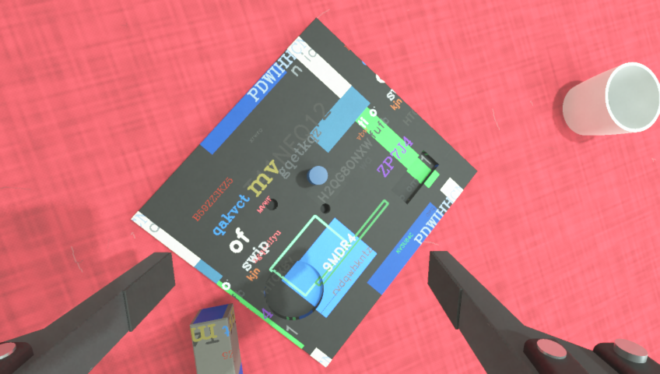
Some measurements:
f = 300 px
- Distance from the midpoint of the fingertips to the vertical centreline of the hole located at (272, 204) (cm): 2
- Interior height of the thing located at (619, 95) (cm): 3
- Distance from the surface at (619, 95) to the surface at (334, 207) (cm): 24
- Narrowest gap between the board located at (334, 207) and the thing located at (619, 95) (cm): 9
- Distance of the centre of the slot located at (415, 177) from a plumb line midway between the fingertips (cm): 9
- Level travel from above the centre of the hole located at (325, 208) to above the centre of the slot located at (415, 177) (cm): 7
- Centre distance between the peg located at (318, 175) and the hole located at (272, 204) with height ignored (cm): 3
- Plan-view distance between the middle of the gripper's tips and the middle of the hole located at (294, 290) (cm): 4
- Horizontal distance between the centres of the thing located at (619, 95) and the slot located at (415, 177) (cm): 16
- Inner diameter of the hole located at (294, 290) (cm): 4
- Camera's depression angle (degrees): 80
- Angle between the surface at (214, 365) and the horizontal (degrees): 0
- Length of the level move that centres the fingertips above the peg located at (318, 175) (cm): 4
